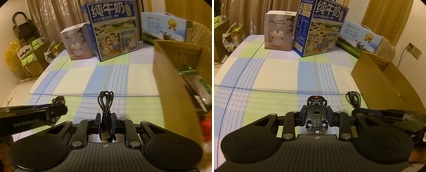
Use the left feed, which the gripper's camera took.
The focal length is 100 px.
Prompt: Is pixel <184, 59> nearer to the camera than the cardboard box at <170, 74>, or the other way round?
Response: the cardboard box at <170, 74>

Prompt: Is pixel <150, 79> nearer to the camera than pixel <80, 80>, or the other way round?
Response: pixel <150, 79>

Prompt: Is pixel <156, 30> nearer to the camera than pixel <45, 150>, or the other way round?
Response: pixel <45, 150>

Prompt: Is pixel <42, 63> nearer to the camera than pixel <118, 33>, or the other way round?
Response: pixel <118, 33>

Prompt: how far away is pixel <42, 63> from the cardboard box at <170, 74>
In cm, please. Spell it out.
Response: one hundred twenty-eight centimetres

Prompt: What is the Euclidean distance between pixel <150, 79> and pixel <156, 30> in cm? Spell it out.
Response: thirty-one centimetres

